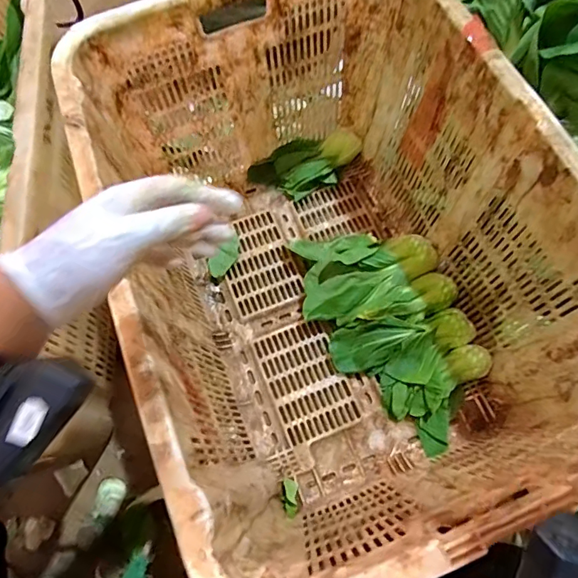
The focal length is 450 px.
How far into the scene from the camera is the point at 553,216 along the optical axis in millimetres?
488

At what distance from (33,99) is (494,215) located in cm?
58.0

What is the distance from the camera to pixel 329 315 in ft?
2.368

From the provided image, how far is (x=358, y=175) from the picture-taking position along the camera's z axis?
0.862 meters

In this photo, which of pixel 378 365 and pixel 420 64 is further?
pixel 378 365

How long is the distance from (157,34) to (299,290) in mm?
436

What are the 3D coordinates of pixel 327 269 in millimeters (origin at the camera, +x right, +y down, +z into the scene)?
(65, -32, 751)

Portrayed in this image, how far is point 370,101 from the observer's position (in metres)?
0.782

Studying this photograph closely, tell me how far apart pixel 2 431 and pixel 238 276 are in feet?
1.862

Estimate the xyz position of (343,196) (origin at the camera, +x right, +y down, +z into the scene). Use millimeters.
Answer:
(104, -175, 847)

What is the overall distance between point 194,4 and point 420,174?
0.413 m

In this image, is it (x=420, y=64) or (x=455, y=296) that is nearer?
(x=420, y=64)

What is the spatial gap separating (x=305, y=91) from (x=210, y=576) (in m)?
0.691

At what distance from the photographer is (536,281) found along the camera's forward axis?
561mm

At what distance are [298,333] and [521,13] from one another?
60.5 cm

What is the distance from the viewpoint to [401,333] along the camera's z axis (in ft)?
2.310

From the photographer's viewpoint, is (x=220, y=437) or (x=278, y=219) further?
(x=278, y=219)

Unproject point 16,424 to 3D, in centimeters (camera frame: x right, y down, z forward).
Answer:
(-14.9, 7.4, 24.4)

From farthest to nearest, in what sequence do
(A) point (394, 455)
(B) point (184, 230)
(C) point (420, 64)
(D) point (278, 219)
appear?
(D) point (278, 219) → (A) point (394, 455) → (C) point (420, 64) → (B) point (184, 230)

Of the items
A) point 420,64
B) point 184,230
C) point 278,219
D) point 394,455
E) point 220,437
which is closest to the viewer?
point 184,230

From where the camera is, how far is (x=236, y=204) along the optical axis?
1.100ft

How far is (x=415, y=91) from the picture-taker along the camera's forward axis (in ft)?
2.165

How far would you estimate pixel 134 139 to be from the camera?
2.282 ft
